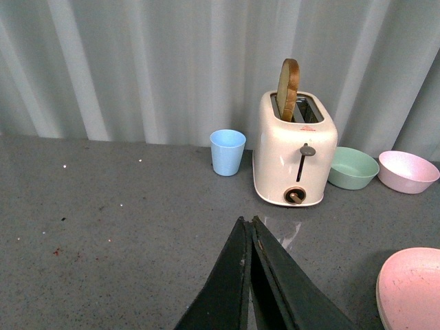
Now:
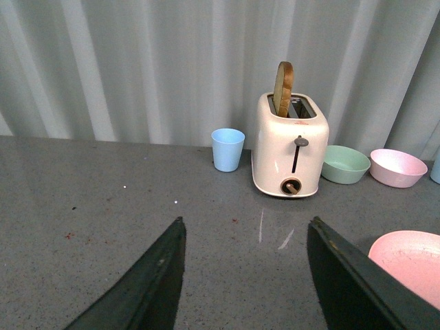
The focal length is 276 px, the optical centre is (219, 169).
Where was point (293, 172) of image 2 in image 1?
[297, 181]
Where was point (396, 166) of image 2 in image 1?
[406, 171]
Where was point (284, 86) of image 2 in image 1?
[289, 87]
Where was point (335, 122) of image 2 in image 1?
[343, 120]
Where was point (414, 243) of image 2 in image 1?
[428, 261]
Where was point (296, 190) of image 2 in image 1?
[300, 199]
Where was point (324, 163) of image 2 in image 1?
[331, 170]
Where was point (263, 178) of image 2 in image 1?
[266, 186]
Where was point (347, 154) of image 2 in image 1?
[353, 156]
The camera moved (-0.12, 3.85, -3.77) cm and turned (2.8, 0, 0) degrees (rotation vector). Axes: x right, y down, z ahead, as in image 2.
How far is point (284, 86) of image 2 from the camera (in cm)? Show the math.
Match in image 1: (289, 87)
Lens distortion: small
Without the rotation = (289, 87) rotated by (-2.8, 0, 0) degrees = (288, 101)
Disparity in y = 101 - 86 = 15 px
Pixels from centre = 101 - 169 = -68 px
Depth = (focal length · move down - pixels from centre · move ahead) / disparity = (276 · 3.85 - (-68) · (-3.77)) / 15 = (1062.6 - 256.36) / 15 = 806.24 / 15 = 53.7 cm
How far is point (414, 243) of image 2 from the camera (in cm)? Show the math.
Match in image 1: (428, 261)
Lens distortion: small
Without the rotation = (428, 261) rotated by (-2.8, 0, 0) degrees = (432, 276)
Disparity in y = 276 - 243 = 33 px
Pixels from centre = 276 - 169 = 107 px
Depth = (focal length · move down - pixels from centre · move ahead) / disparity = (276 · 3.85 - 107 · (-3.77)) / 33 = (1062.6 - (-403.39)) / 33 = 1465.99 / 33 = 44.4 cm
